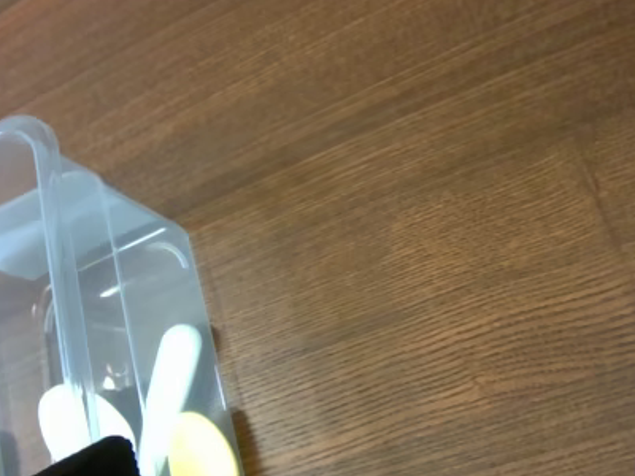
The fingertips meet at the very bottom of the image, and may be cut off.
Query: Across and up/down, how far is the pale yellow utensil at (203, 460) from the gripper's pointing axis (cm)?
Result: It's 8.5 cm left and 10.3 cm down.
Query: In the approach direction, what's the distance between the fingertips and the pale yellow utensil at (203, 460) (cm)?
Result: 10.6 cm along the approach axis.
